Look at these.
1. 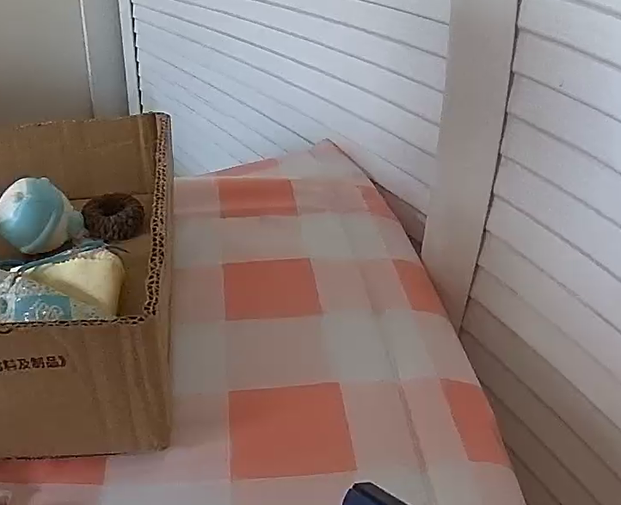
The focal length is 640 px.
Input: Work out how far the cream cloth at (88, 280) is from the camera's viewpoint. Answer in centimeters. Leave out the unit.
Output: 30.7
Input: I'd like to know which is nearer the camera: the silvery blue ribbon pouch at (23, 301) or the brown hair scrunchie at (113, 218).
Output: silvery blue ribbon pouch
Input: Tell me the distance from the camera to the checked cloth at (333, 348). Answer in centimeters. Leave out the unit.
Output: 33.2
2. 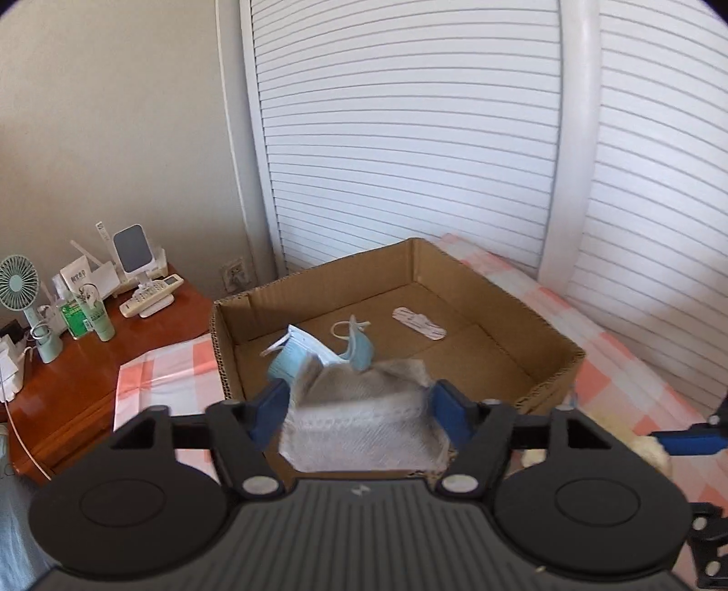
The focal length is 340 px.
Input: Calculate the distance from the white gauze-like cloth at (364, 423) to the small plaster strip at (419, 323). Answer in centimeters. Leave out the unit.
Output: 24.1
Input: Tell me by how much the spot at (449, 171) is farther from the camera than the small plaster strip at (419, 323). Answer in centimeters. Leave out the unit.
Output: 14.9
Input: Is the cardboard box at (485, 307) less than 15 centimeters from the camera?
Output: No.
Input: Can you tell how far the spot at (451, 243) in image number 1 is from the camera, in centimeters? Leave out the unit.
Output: 40.8
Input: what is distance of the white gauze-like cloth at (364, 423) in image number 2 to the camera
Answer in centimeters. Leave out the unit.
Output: 12.1
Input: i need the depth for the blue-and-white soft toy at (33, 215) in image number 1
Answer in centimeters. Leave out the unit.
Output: 34.4
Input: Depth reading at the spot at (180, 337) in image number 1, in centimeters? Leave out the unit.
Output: 33.2
